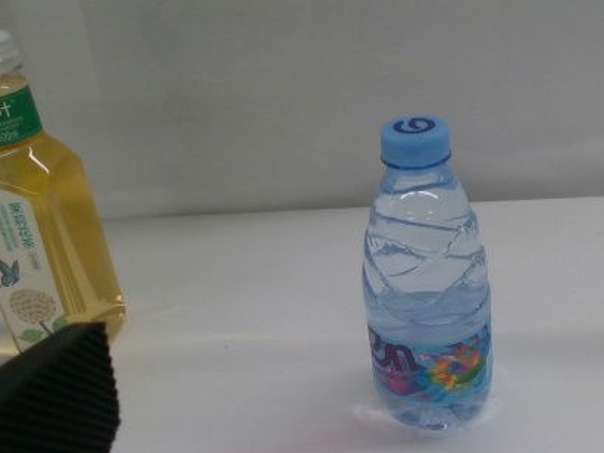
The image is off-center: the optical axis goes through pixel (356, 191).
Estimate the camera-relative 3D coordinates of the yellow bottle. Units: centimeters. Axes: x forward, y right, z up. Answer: (37.5, -18.6, -0.6)
